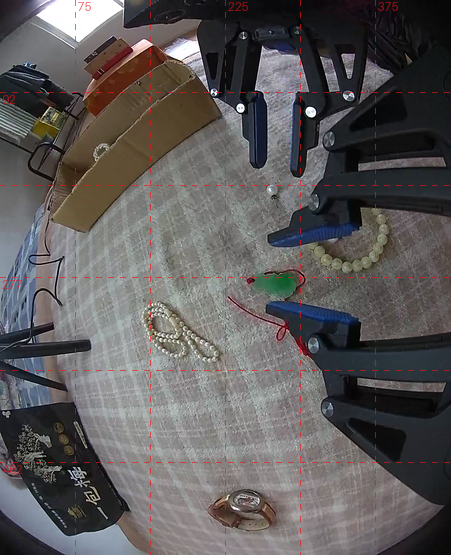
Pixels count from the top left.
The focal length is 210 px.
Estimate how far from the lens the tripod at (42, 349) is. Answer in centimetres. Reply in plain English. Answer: It's about 19.5 cm away.
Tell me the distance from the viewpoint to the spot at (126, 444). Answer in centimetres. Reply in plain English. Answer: It's roughly 18.0 cm from the lens.
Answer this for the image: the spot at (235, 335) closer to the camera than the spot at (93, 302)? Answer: yes
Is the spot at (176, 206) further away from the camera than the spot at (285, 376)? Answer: yes
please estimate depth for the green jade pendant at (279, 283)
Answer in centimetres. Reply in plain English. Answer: 14.3 cm from the camera.
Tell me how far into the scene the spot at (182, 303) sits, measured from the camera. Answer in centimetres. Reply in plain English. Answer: 17.5 cm, roughly.
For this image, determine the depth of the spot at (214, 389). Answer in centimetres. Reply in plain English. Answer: The spot at (214, 389) sits about 15.1 cm away.
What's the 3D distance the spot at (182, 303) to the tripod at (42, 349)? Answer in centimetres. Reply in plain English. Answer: Around 21.4 cm, point to point.
